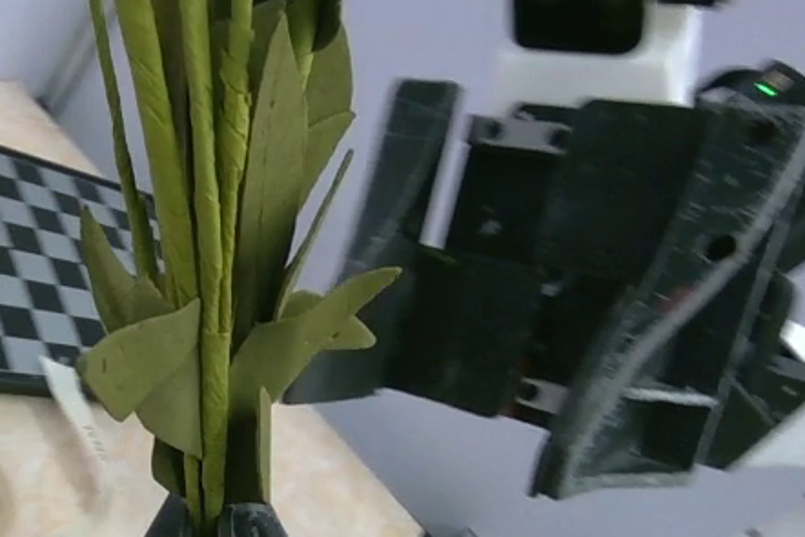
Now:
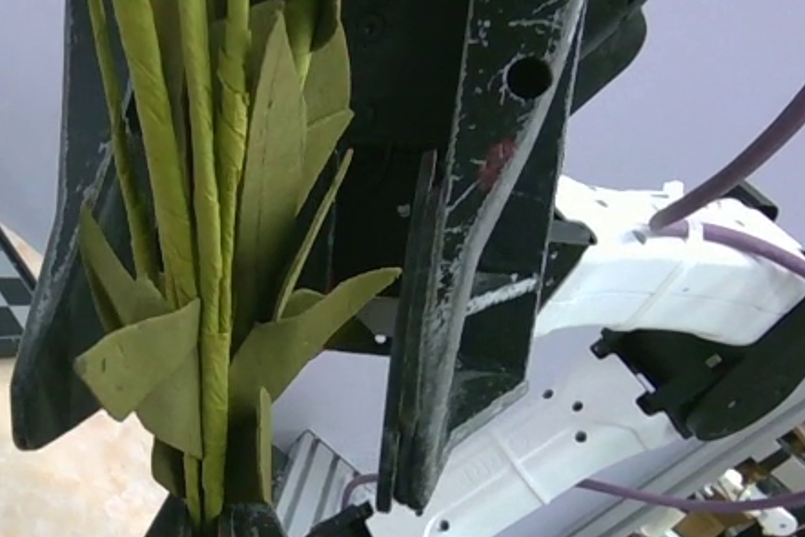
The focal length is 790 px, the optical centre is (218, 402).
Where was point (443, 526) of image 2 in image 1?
out of view
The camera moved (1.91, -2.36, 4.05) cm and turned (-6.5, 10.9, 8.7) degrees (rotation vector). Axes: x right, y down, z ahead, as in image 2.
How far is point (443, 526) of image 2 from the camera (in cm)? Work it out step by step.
Match in image 1: out of view, so can't triangulate
Depth by eye ~ 52.8 cm
